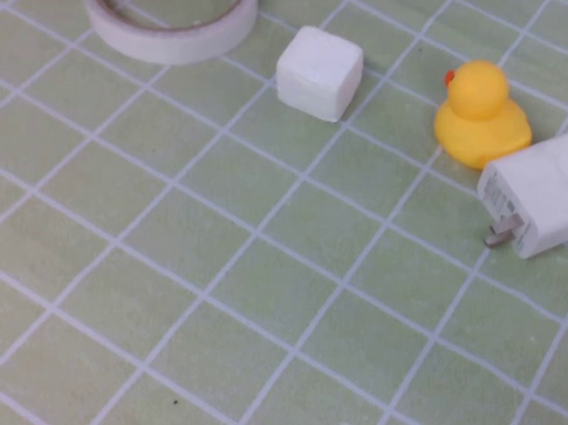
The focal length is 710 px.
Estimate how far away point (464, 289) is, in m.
0.34
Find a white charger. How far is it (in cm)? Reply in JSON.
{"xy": [553, 191], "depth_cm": 34.3}
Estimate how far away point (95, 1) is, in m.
0.39
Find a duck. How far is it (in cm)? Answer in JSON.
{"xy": [483, 124], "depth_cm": 36.5}
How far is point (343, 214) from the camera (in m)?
0.36
